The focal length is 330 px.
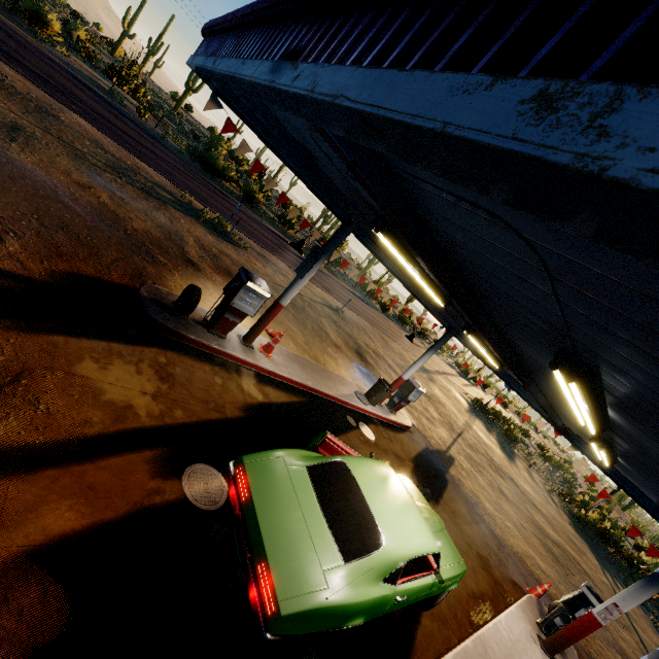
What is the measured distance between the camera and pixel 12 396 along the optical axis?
3619mm

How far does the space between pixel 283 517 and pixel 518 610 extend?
806 centimetres

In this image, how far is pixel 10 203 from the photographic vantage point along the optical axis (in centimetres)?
602

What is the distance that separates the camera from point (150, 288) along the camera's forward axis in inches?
272

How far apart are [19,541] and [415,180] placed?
14.5ft

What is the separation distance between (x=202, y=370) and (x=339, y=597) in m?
4.45

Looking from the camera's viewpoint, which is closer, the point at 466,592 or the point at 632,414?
the point at 632,414

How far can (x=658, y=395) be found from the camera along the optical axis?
2273 millimetres

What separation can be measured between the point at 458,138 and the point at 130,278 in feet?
25.4

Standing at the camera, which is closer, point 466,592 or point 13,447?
point 13,447

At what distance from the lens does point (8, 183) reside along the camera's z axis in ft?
21.0

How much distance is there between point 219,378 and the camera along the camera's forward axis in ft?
21.7

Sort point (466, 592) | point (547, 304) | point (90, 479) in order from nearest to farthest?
point (547, 304) → point (90, 479) → point (466, 592)

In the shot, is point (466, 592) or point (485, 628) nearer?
point (485, 628)

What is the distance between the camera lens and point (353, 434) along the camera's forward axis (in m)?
9.27

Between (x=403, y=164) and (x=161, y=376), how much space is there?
16.1ft

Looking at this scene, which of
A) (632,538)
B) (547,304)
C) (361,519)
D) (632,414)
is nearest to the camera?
(547,304)

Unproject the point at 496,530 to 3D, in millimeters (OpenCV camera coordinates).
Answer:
(6078, 7312, 11969)

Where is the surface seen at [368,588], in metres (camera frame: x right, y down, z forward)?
(0.43, 2.85, 3.63)

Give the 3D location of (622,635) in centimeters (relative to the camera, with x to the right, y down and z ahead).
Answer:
(1158, 1211, 1302)

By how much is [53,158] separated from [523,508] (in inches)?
939

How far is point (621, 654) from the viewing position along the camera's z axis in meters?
11.4

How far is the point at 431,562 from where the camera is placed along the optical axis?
5133 mm
